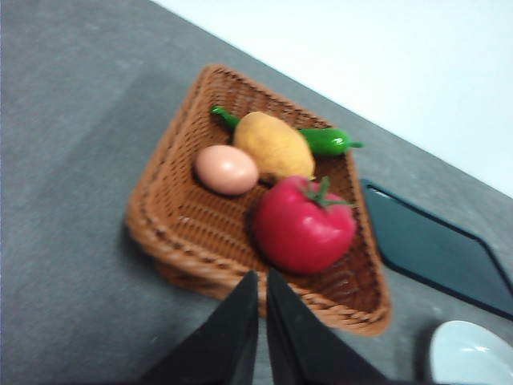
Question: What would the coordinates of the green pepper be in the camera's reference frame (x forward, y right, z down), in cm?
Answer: [41.3, 7.1, -5.9]

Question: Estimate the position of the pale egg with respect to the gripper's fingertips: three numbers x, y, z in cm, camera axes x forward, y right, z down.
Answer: [19.5, -3.2, -5.1]

